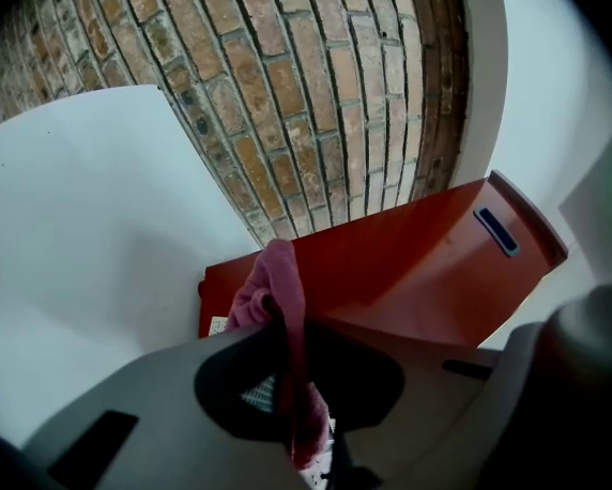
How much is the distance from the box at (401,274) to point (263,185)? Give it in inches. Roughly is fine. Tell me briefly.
Around 13 inches, point to point.
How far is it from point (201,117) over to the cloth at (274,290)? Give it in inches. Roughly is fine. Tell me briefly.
About 13 inches, straight-line.
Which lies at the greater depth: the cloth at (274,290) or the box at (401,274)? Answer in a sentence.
It's the box.
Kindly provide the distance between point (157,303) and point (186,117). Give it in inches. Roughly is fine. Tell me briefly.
Looks like 13 inches.
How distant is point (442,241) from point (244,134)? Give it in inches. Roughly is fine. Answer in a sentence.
That's roughly 14 inches.
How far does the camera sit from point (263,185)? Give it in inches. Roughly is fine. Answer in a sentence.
The depth is 14 inches.
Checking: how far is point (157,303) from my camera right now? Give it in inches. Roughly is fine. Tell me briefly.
About 5 inches.
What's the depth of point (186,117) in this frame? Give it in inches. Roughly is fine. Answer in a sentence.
The camera is 8 inches from point (186,117).
